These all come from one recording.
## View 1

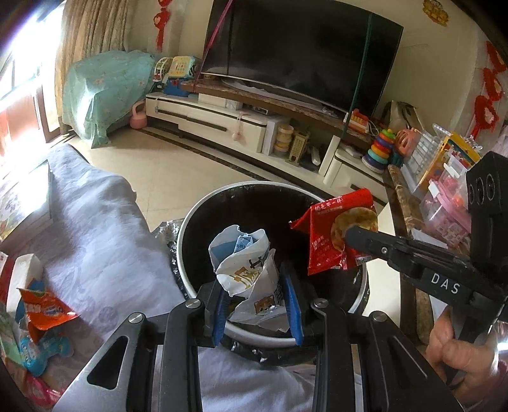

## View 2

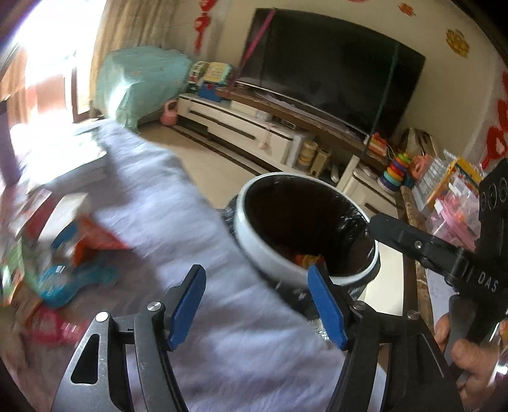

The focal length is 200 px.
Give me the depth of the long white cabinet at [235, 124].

53.4 inches.

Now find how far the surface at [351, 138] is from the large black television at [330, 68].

20.6 inches.

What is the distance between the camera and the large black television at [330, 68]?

38.4 inches.

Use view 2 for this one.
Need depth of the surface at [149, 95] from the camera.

53.0 inches.

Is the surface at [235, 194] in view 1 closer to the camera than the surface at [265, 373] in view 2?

No.

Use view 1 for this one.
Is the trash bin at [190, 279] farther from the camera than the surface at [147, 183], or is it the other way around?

The surface at [147, 183].

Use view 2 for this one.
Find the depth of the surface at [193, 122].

63.9 inches.

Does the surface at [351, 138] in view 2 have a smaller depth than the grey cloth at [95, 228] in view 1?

No.

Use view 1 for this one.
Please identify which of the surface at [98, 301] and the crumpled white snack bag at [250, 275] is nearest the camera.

The crumpled white snack bag at [250, 275].

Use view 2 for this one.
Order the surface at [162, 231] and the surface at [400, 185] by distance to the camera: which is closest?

The surface at [162, 231].

